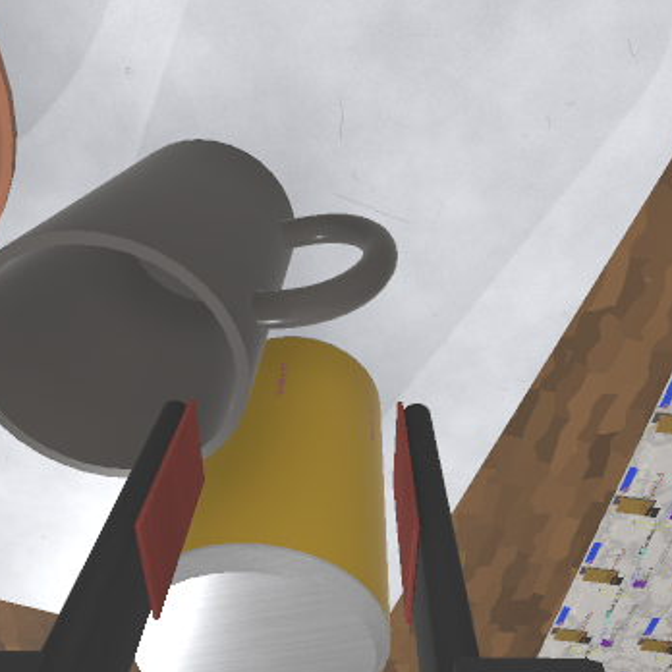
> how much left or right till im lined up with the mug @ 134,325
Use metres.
My estimate is 0.064 m left.
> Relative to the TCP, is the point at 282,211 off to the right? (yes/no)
No
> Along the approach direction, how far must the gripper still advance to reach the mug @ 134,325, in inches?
Around 3.2 in forward.
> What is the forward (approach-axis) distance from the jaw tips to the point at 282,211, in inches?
Estimated 3.9 in.
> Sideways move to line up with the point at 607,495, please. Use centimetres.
13.5 cm right, roughly.
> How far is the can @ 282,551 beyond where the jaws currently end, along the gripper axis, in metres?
Close to 0.009 m.
